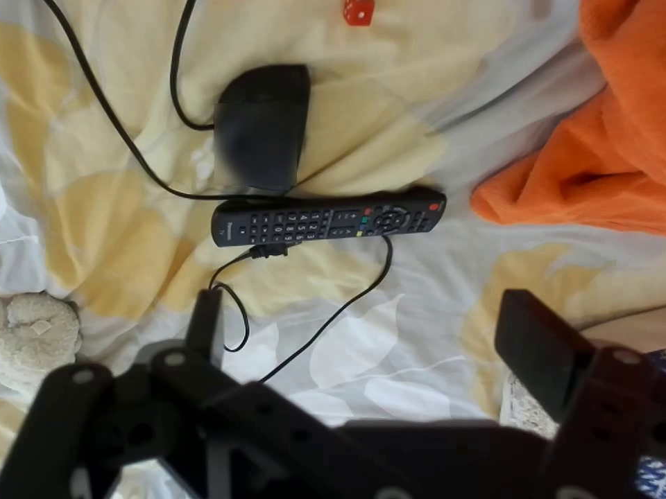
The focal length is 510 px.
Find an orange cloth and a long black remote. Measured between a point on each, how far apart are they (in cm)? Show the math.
Orange cloth: pixel (609, 177), depth ≈ 42.2 cm
Long black remote: pixel (286, 220), depth ≈ 44.7 cm
Difference in the image plane ≈ 26.8 cm
Depth difference = 44.7 − 42.2 = 2.5 cm
Straight-line distance = √(difference in the image plane² + depth difference²) = √(26.8² + 2.5²) = 26.9 cm
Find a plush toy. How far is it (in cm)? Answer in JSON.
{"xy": [23, 333], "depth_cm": 52.6}
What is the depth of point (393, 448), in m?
0.090
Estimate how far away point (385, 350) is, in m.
0.649
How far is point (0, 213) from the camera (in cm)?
46.2
